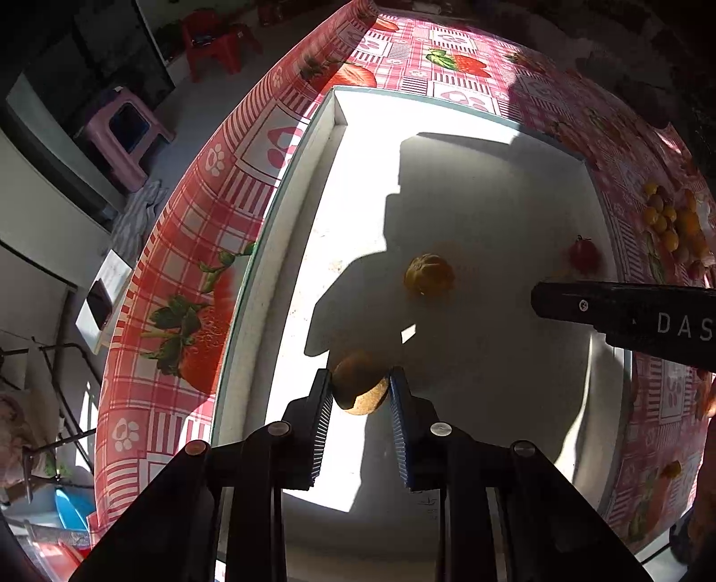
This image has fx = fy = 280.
What distance separates the small brown-green fruit at (360, 387) from the camera? Report lengths in mm. Roughly is fine. -> 106 mm
The white tray at (286, 223) vs the spot at (341, 537): is the first one nearer the camera? Answer yes or no. -> no
Which one is deeper in the image, the spot at (146, 204) or the spot at (331, 143)? -> the spot at (146, 204)
